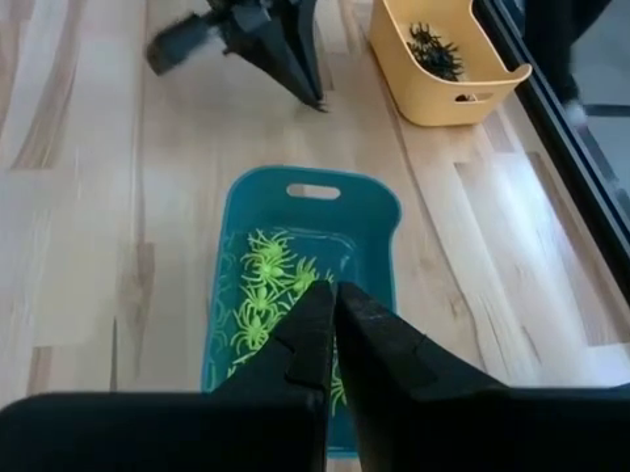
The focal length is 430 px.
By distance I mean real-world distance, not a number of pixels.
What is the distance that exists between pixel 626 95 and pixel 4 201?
230.5 cm

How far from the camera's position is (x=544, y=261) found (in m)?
0.328

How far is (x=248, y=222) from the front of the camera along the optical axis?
27.8 cm

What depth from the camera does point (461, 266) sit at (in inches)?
12.34

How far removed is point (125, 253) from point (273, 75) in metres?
0.175

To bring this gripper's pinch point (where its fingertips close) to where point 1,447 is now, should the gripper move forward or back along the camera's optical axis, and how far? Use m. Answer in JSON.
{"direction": "back", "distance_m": 0.074}

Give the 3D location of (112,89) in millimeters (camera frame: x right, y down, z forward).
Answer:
(-166, -119, 342)

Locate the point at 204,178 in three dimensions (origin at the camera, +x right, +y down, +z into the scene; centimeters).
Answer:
(-8.2, -4.2, 31.4)

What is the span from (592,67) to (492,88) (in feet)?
6.713

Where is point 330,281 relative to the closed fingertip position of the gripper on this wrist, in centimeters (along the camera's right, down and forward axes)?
(0.2, 1.1, 17.2)

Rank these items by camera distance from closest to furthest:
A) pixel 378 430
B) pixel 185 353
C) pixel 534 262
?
pixel 378 430
pixel 185 353
pixel 534 262

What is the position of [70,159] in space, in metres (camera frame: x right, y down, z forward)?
(-0.178, -0.056, 0.303)

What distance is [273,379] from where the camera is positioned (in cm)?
6.1

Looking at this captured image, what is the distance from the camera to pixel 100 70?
1.150 ft

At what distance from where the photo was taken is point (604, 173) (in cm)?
36.5

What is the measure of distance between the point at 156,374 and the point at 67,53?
28.7 cm

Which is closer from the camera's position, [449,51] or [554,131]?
[554,131]

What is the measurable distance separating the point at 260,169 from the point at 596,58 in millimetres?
2315

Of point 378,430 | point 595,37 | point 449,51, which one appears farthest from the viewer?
point 595,37

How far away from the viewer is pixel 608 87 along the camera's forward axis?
74.09 inches

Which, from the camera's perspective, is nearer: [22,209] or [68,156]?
[22,209]

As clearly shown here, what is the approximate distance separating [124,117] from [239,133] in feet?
0.298

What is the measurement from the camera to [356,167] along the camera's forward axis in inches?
13.55

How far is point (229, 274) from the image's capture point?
26.4 cm

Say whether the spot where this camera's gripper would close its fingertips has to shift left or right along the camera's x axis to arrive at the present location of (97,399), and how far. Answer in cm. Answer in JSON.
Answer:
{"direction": "left", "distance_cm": 2.5}

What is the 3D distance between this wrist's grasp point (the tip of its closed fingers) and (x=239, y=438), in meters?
0.074

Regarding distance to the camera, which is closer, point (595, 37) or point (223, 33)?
point (223, 33)
